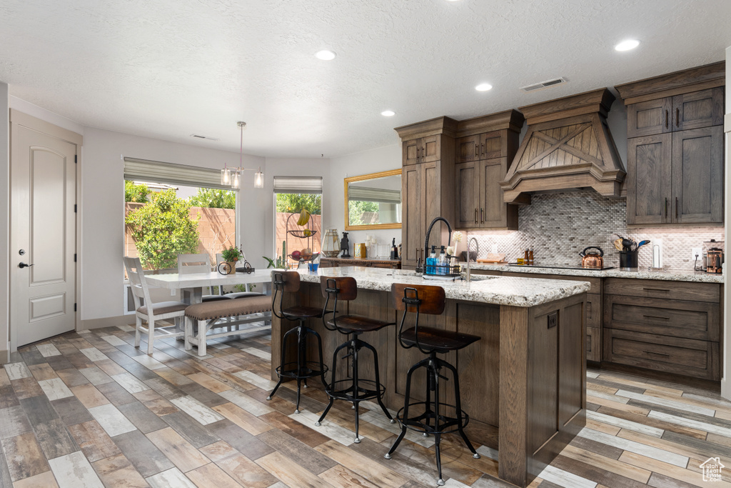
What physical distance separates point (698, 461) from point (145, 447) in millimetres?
3150

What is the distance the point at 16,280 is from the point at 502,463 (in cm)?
529

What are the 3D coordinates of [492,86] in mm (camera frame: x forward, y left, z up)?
(3953, -1248, 1554)

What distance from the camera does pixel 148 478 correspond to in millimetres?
2049

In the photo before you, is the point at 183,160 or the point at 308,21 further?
the point at 183,160

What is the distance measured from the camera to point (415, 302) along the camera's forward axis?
2.15 meters

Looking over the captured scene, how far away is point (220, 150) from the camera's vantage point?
6.98 meters

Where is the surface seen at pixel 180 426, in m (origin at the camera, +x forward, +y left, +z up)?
(2.64, 1.22, -1.20)

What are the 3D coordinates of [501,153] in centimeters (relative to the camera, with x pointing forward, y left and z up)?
(487, -165, 109)

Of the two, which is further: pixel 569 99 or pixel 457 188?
pixel 457 188

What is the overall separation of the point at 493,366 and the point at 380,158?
485 centimetres

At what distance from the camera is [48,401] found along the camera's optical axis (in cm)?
303

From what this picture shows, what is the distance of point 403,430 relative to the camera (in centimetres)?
230

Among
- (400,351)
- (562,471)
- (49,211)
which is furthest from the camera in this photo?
(49,211)

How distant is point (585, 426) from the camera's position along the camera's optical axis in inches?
105

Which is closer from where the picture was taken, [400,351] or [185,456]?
[185,456]

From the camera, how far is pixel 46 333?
496 centimetres

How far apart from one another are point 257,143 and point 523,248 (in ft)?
14.2

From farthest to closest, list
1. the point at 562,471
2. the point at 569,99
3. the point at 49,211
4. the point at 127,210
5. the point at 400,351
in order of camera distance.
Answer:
the point at 127,210 → the point at 49,211 → the point at 569,99 → the point at 400,351 → the point at 562,471

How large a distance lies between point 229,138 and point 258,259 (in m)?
2.26

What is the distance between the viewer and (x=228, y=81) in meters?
3.85

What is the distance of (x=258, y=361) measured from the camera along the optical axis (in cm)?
412

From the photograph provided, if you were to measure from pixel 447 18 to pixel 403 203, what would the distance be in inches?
114
